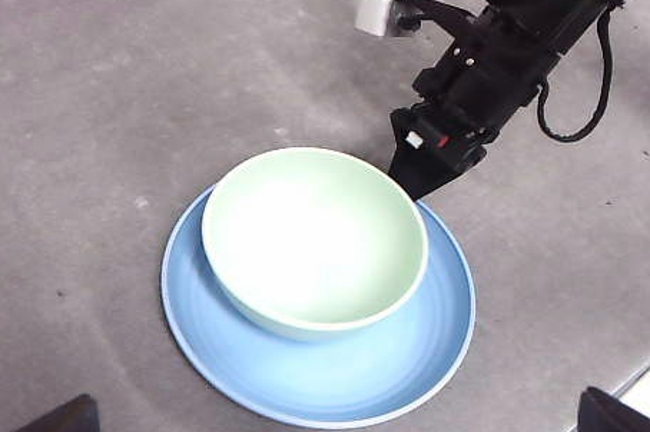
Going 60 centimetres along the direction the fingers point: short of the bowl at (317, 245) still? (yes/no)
no
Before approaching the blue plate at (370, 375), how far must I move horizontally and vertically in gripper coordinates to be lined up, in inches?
Go 0.6 inches to the right and 5.5 inches down.
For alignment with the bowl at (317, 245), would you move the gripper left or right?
Left, judging by the image.
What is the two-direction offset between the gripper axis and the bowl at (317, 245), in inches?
The sideways and vertical offset from the gripper's axis to the bowl at (317, 245) is 0.7 inches to the left and 3.0 inches down.
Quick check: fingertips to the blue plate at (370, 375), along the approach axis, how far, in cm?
Around 24.2 centimetres forward.
